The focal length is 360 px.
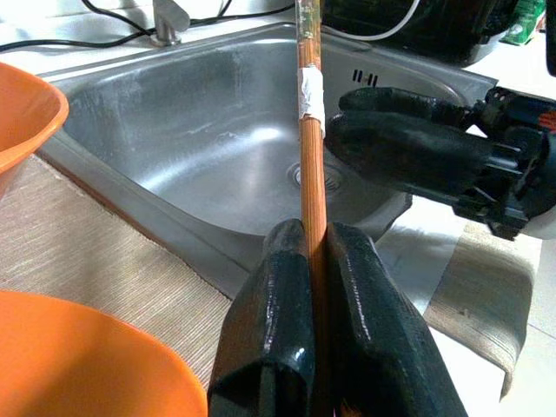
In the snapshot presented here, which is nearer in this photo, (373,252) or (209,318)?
(373,252)

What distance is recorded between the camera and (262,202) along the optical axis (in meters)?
0.548

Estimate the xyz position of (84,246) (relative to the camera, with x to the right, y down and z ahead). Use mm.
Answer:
(-115, 21, 205)

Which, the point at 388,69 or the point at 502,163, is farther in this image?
the point at 388,69

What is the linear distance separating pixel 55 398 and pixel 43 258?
8.7cm

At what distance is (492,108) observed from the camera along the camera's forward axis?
197mm

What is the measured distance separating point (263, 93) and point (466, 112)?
46.3cm

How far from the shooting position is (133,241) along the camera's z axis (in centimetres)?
21.1

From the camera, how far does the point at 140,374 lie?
0.141 meters

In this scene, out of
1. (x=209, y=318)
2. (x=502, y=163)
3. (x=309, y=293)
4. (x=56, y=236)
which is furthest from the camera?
(x=56, y=236)

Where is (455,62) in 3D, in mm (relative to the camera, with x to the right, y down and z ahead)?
(280, -239, 565)

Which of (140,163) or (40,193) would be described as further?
(140,163)

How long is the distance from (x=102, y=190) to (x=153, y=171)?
27.8 centimetres

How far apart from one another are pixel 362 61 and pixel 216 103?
246 mm

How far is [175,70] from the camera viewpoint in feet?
1.560

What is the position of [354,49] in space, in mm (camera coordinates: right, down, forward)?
(120, -270, 586)

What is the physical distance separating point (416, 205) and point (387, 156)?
0.123 metres

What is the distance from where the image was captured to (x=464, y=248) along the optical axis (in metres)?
0.228

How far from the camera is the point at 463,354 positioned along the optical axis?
6.91 inches

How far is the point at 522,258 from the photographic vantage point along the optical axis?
22.7 cm

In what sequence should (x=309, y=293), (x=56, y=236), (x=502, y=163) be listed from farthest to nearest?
1. (x=56, y=236)
2. (x=502, y=163)
3. (x=309, y=293)

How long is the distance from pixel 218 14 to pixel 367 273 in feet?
2.140

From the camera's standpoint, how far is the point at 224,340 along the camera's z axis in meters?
0.064
